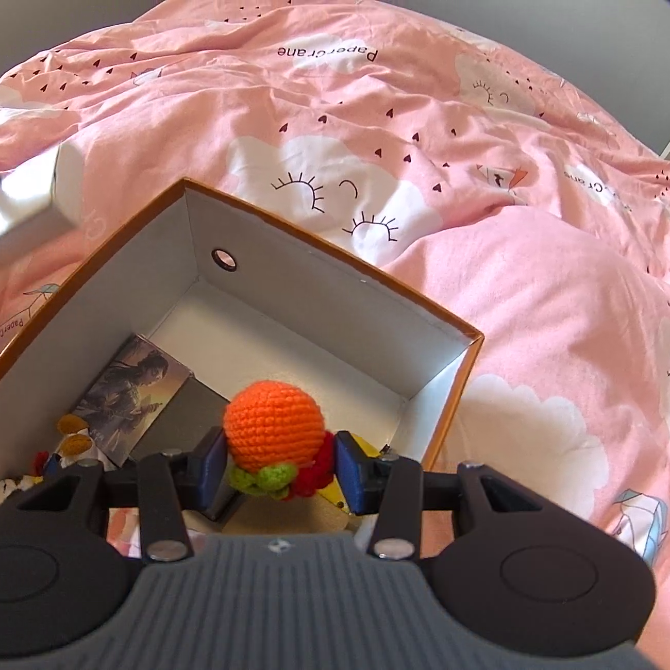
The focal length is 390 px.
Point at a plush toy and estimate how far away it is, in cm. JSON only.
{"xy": [281, 445], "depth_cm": 12.8}
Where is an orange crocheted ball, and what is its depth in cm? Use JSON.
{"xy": [272, 422], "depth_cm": 13.0}
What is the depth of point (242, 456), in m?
0.130
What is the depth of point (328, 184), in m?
0.362
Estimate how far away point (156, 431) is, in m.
0.240
